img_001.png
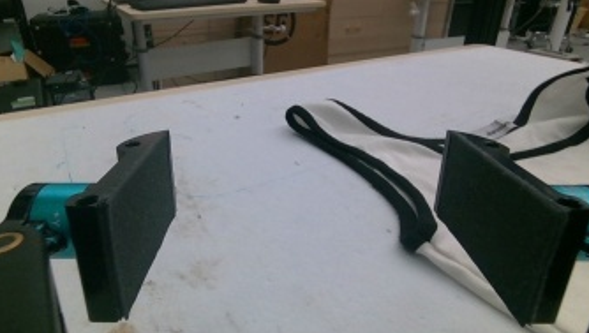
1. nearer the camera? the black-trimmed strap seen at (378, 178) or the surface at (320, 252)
The surface at (320, 252) is nearer.
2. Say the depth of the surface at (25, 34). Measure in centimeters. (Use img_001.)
Maybe 207.8 cm.
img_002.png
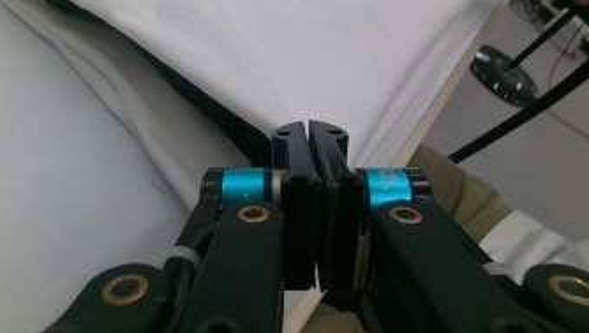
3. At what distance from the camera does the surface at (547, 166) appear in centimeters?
Looks like 157.5 cm.
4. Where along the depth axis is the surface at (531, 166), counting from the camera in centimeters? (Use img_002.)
It's roughly 152.9 cm from the lens.
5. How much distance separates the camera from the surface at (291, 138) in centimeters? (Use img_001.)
31.1 cm.
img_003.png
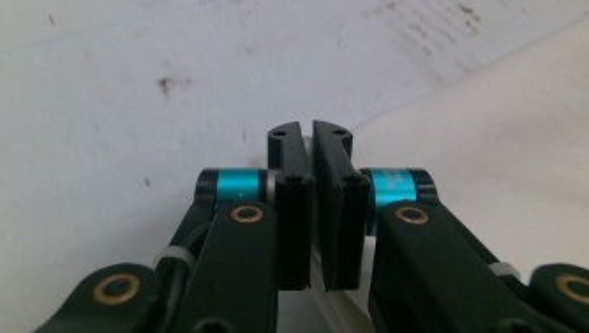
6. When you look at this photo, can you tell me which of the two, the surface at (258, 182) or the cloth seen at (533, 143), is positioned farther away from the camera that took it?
I'd go with the cloth seen at (533, 143).
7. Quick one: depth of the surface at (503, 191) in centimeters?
Estimated at 15.6 cm.
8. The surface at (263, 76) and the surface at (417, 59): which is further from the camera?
I think the surface at (417, 59).
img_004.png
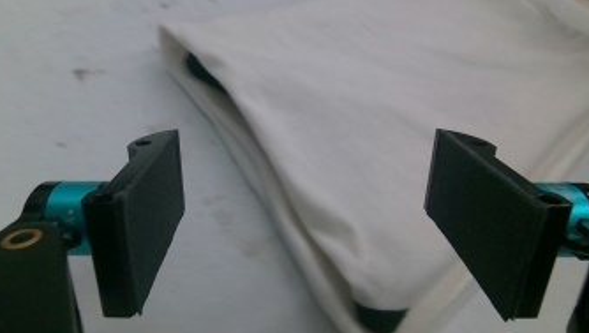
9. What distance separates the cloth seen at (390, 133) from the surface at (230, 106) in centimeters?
That's roughly 8.7 cm.
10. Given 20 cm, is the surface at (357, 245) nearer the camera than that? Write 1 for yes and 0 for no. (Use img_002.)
1
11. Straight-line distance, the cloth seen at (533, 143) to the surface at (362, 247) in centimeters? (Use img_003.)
It comes to 13.2 cm.
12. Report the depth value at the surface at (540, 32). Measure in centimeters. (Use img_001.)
The depth is 298.5 cm.
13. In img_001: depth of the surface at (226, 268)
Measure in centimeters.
The surface at (226, 268) sits about 18.4 cm away.
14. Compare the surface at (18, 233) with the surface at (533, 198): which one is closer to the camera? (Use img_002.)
The surface at (18, 233), I think.
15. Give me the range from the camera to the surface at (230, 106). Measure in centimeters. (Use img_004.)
I'd say 19.0 cm.
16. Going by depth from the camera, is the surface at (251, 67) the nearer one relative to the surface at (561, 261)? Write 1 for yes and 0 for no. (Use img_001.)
0
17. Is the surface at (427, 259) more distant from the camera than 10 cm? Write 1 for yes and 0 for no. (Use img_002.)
0
